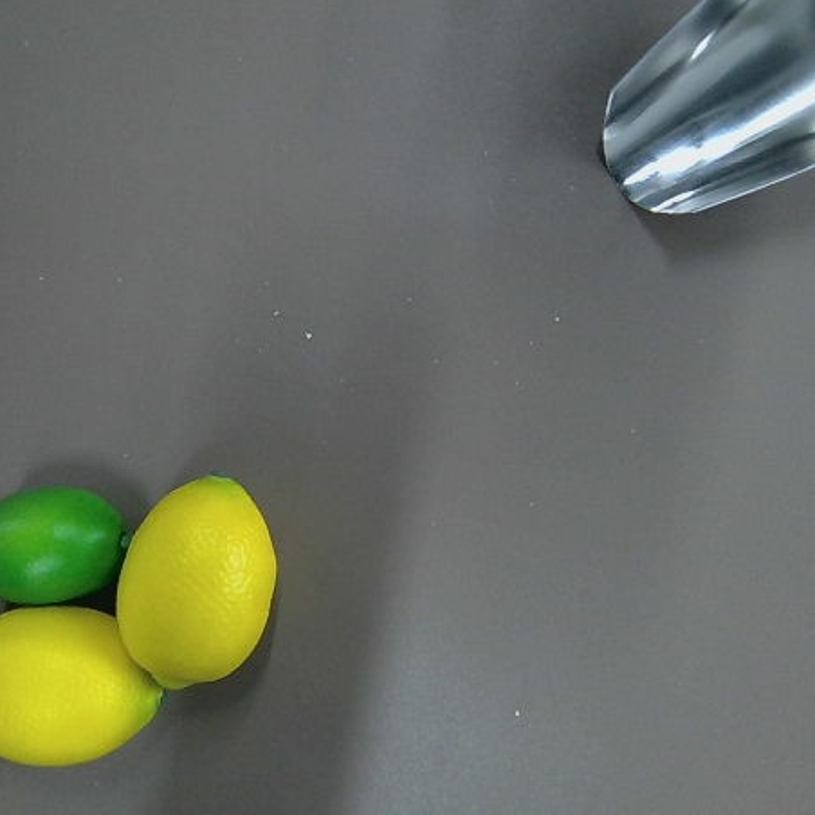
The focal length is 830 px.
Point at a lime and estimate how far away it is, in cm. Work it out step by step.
Pixel: (49, 545)
Edges: (48, 487), (48, 603)
Span in pixels = 603 - 487 = 116 px
Real span ≈ 5.1 cm
Depth = focal length · real span / span in pixels = 830 · 5.1 / 116 = 36.5 cm
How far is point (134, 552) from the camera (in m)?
0.36
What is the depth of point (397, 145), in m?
0.41
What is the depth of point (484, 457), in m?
0.39
